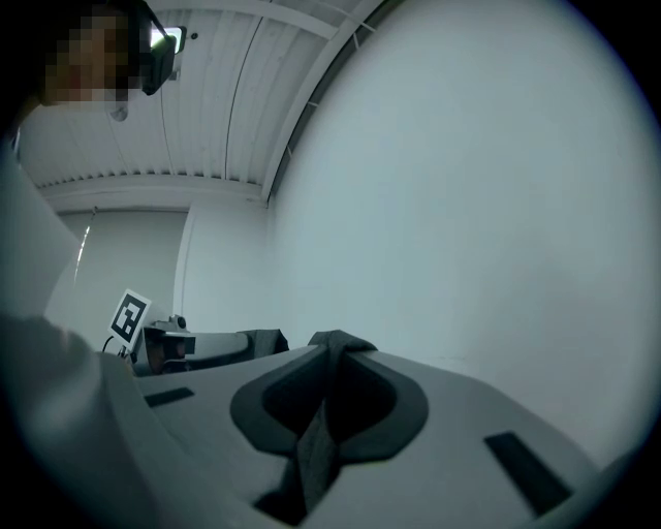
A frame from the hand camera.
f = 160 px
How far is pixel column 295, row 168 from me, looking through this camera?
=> 51.1 inches
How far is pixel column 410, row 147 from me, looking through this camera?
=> 14.0 inches
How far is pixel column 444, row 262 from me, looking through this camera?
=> 11.4 inches
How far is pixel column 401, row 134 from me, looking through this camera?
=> 15.0 inches
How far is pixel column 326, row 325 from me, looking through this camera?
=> 26.5 inches
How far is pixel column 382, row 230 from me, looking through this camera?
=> 17.5 inches
